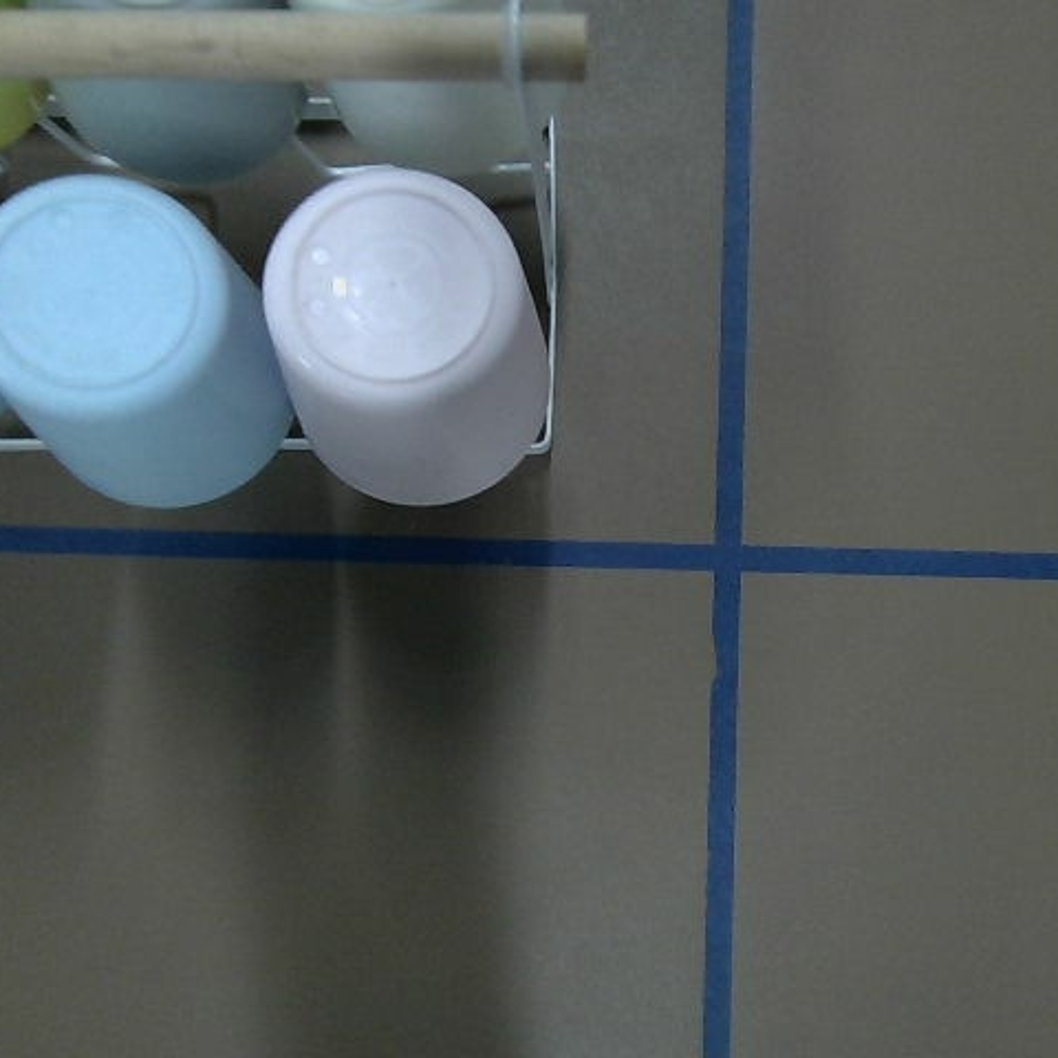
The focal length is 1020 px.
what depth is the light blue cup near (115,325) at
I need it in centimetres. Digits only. 22.5
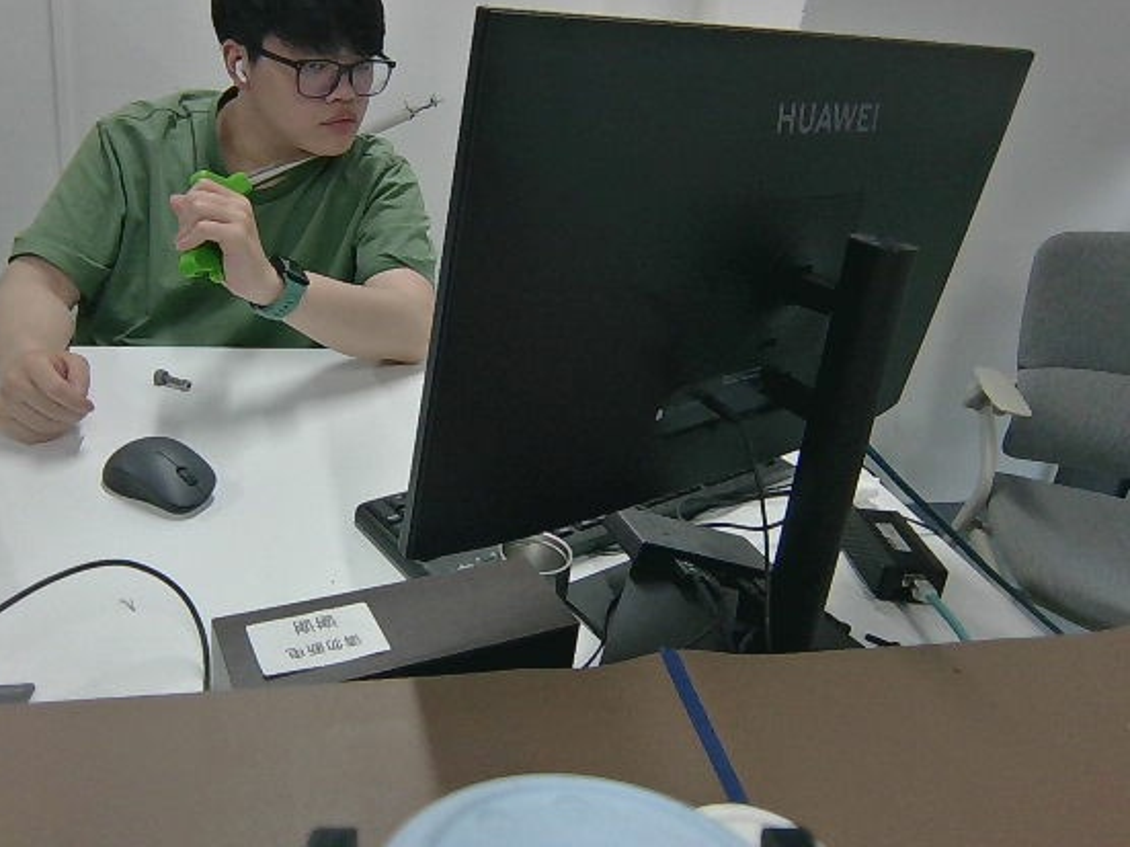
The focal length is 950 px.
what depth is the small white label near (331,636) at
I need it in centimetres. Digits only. 59.6
